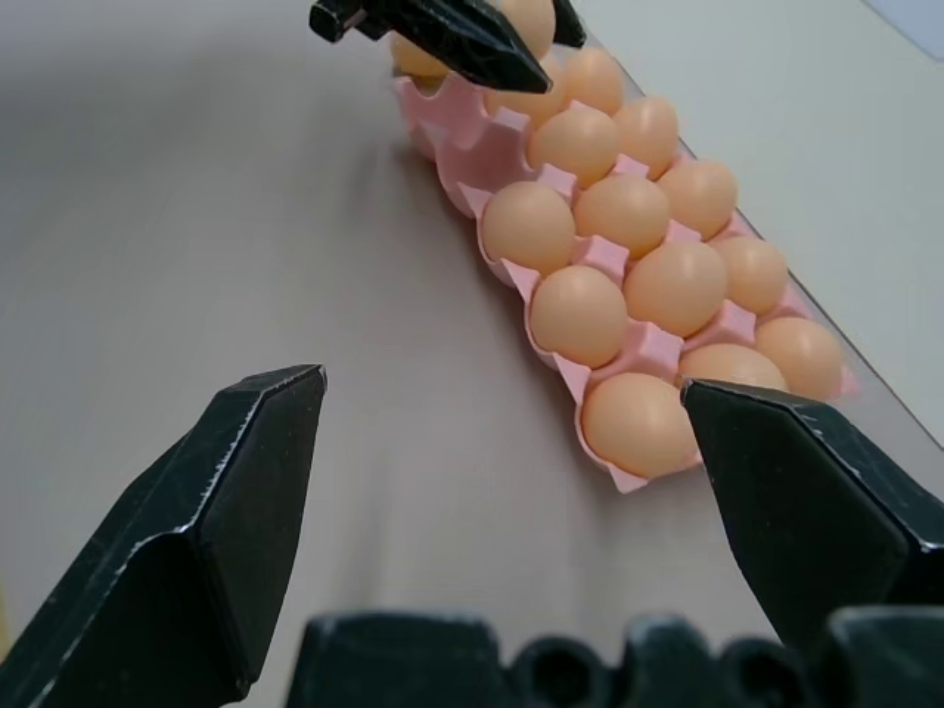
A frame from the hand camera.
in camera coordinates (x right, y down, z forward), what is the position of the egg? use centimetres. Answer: 4.4, -1.2, 22.2
